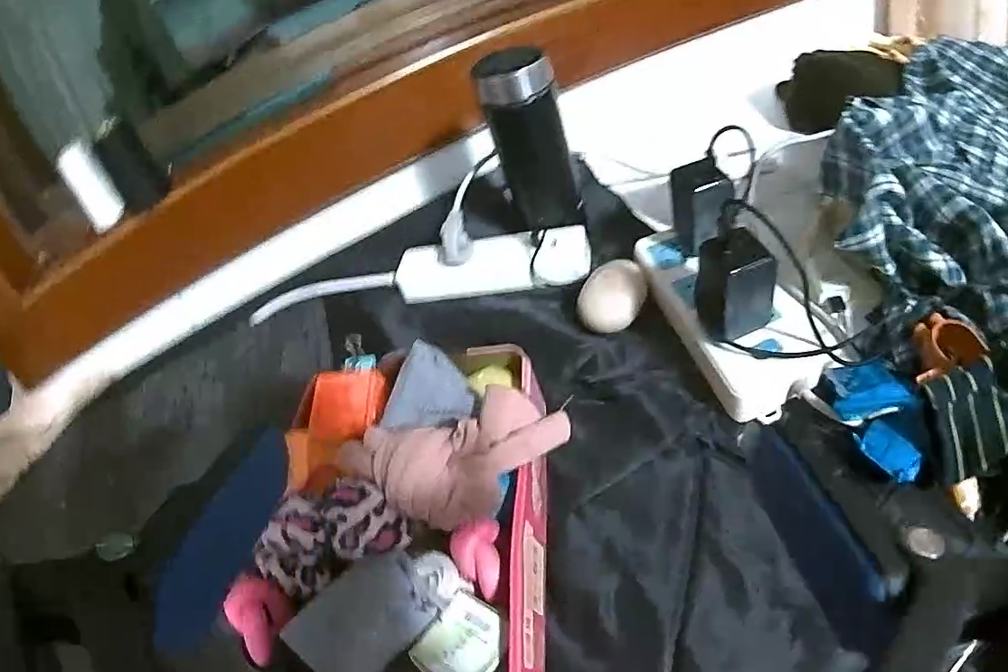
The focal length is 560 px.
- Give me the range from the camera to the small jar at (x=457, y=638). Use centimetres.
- about 24.3 centimetres
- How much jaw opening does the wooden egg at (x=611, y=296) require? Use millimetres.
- about 49 millimetres
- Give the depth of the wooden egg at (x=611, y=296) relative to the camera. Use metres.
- about 0.432 metres
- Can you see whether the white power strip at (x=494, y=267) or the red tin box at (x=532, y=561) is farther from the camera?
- the white power strip
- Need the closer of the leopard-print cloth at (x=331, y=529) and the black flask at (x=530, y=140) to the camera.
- the leopard-print cloth
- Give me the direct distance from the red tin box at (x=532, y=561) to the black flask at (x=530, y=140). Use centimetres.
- about 32.9 centimetres
